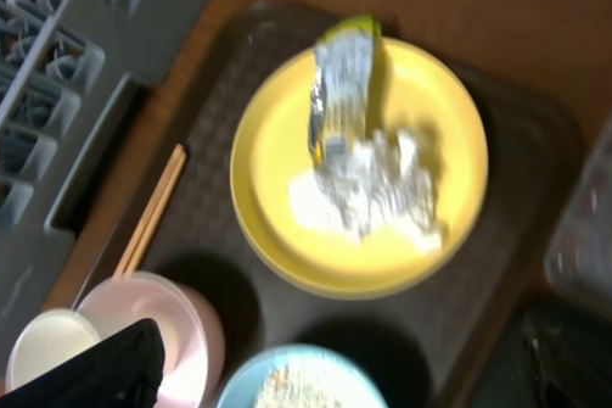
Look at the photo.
**Do you know how far the fingertips are from the white cup? In centimetres, please. A rough figure will do.**
25 cm

**quick one: wrist camera frame, up or down for the fingers to point at the plate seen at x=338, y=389**
down

**What's the approach distance from the fingertips to the plate? In centimetres, please. A rough figure will do.**
13 cm

